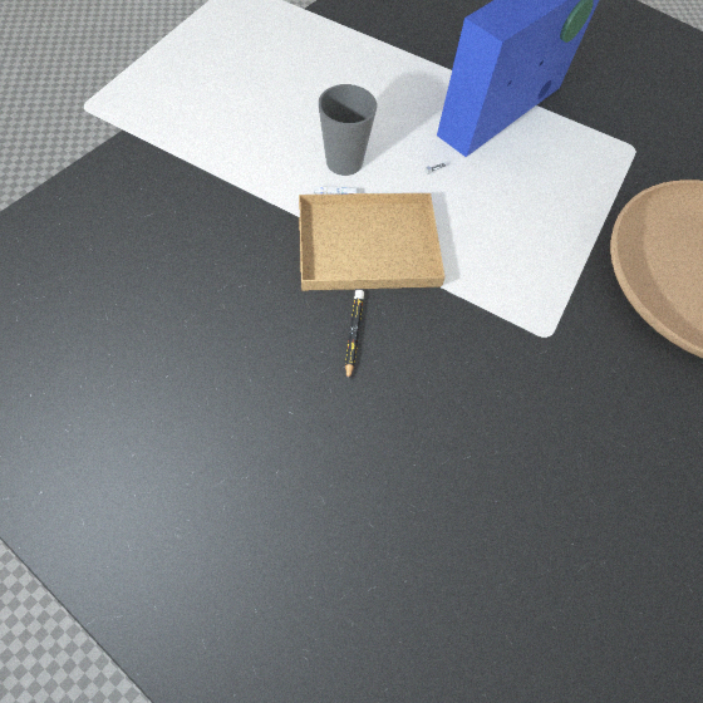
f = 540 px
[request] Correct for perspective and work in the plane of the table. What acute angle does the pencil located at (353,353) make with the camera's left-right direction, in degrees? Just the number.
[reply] 83
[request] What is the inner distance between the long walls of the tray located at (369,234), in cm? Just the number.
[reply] 12.5
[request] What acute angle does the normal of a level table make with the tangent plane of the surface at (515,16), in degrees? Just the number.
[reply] 90
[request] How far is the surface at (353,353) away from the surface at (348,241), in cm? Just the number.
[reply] 15.5
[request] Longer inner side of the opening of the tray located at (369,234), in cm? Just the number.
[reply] 16.2
